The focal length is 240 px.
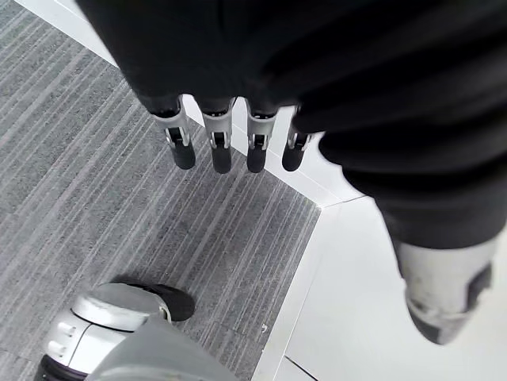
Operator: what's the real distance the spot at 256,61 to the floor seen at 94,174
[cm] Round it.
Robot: That's roughly 59 centimeters.
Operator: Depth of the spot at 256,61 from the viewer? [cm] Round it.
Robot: It's about 6 centimeters away.
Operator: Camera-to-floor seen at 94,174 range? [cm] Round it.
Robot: Looks like 53 centimeters.
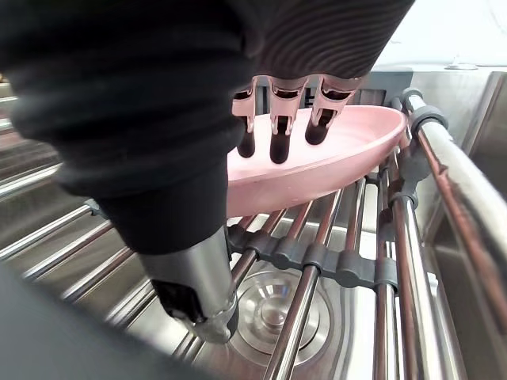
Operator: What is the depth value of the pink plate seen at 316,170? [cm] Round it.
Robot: That's 10 centimeters.
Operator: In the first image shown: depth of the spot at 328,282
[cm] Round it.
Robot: Roughly 52 centimeters.
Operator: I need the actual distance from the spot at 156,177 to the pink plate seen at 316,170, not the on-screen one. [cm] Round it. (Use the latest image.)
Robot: About 7 centimeters.
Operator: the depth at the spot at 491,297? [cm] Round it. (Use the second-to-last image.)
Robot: 26 centimeters or so.
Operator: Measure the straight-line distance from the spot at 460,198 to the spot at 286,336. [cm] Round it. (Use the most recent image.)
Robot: Straight line: 8 centimeters.
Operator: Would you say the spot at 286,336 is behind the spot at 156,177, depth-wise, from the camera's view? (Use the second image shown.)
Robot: Yep.
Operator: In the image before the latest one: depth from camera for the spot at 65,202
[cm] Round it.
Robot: Its depth is about 50 centimeters.
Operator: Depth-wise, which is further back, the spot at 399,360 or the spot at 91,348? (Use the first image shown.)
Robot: That's the spot at 399,360.
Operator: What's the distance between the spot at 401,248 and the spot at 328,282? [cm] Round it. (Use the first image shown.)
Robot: Just about 45 centimeters.
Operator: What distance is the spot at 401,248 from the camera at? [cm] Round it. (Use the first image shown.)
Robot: I'd estimate 11 centimeters.
